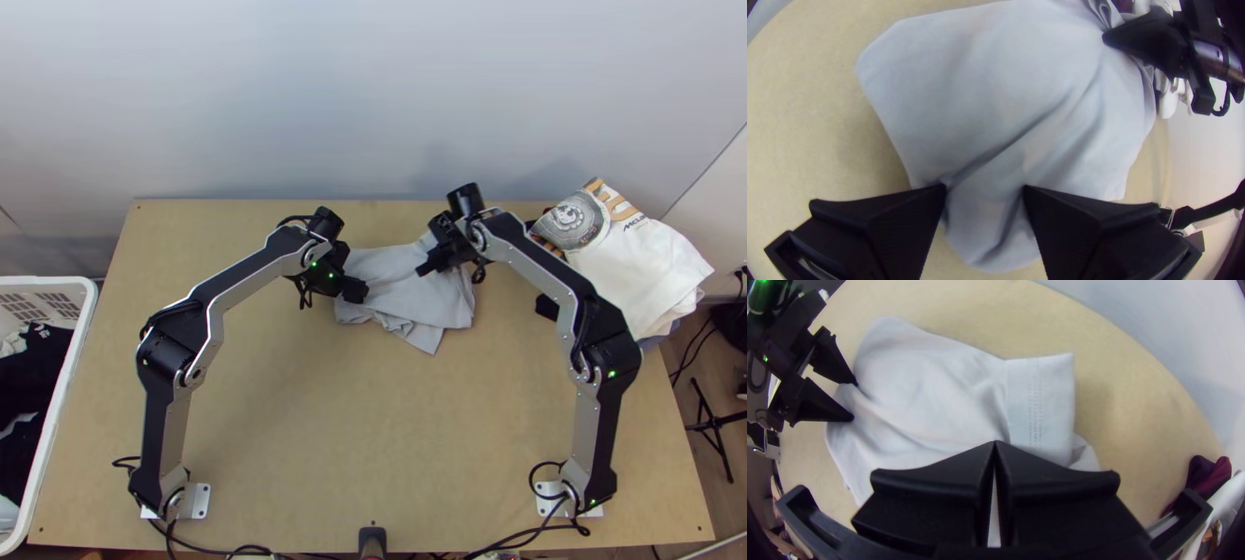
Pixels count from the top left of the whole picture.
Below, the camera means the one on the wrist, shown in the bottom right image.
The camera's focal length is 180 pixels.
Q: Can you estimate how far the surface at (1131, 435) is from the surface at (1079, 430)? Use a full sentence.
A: The actual distance between the surface at (1079, 430) and the surface at (1131, 435) is close to 2.6 inches.
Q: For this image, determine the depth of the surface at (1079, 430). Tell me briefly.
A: The depth of the surface at (1079, 430) is 6.0 inches.
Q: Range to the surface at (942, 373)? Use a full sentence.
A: In camera coordinates, the surface at (942, 373) has a depth of 5.8 inches.
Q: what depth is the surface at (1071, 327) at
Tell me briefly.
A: The surface at (1071, 327) is at a depth of 7.4 inches.
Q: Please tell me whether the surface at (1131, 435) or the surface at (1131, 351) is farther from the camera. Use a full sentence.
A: Of the surface at (1131, 435) and the surface at (1131, 351), the more remote from the camera is the surface at (1131, 351).
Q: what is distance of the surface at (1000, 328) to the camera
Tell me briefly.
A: The surface at (1000, 328) is at a depth of 7.6 inches.
